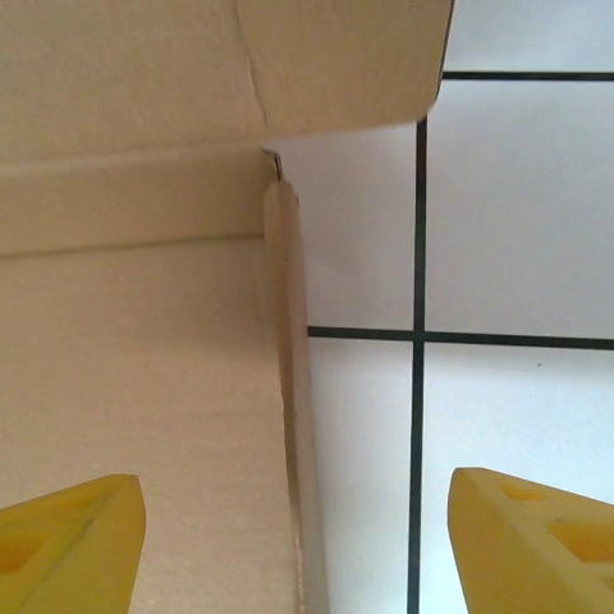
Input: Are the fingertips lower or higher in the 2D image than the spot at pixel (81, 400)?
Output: lower
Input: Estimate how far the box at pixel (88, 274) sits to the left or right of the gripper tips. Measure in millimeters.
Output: left 76
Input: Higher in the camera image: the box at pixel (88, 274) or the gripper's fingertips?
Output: the box at pixel (88, 274)
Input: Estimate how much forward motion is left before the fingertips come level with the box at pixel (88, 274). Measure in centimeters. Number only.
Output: 10.9
